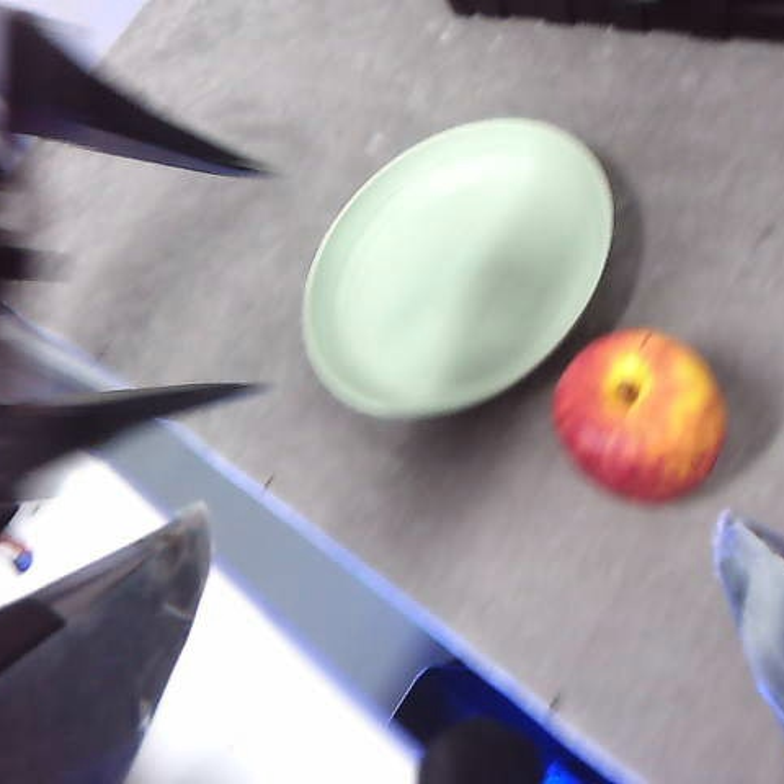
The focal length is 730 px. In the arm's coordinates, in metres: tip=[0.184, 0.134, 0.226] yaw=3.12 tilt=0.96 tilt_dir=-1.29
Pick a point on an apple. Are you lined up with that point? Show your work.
Apple: pixel (639, 400)
Going straight down, the gripper lands at: (662, 698)
Error right in the image: about 0.014 m, after correcting for the viewing angle (in raw pixels, the point is left of the landing spot)
Error up in the image: about 0.104 m
Image right, in the arm's axes = (cos(yaw), sin(yaw)) = (cos(3.12), sin(3.12)) = (-1.000, 0.022)
Image up, in the arm's axes = (-sin(yaw), cos(yaw)) = (-0.022, -1.000)
Move = error right * image right + error up * image up = 0.014 * (-1.000, 0.022) + 0.104 * (-0.022, -1.000) = (-0.016, -0.104) m
New position = tip + move = (0.184, 0.134) + (-0.016, -0.104) = (0.168, 0.030) m
Length of the move = sqrt((-0.016)^2 + (-0.104)^2) = 0.105 m
Lined up (within 0.02 m)? 0.105 >= 0.02, so no
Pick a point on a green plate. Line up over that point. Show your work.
Green plate: pixel (458, 268)
Going straight down, the gripper lands at: (662, 698)
Error right in the image: about -0.094 m
Error up in the image: about 0.252 m
Image right, in the arm's axes = (cos(yaw), sin(yaw)) = (cos(3.12), sin(3.12)) = (-1.000, 0.022)
Image up, in the arm's axes = (-sin(yaw), cos(yaw)) = (-0.022, -1.000)
Move = error right * image right + error up * image up = -0.094 * (-1.000, 0.022) + 0.252 * (-0.022, -1.000) = (0.088, -0.254) m
New position = tip + move = (0.184, 0.134) + (0.088, -0.254) = (0.272, -0.120) m
Length of the move = sqrt(0.088^2 + (-0.254)^2) = 0.269 m
Already lined up (within 0.02 m)? 0.269 >= 0.02, so no
